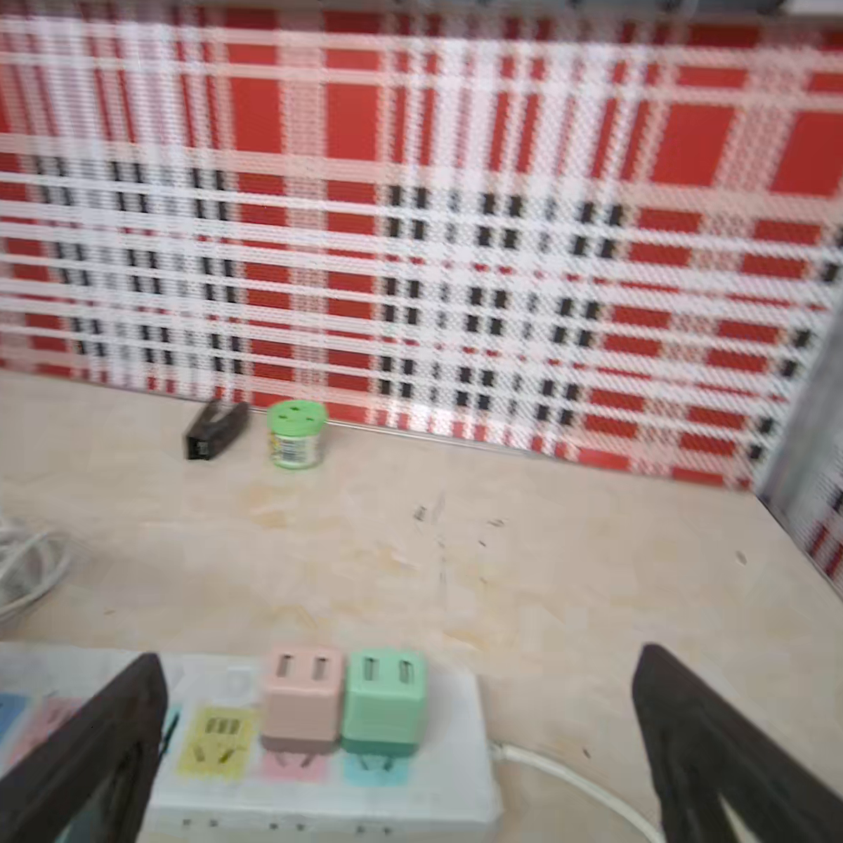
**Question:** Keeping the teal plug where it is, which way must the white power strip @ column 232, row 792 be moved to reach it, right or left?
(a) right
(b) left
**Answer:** (a)

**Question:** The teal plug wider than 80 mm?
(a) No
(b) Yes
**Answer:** (a)

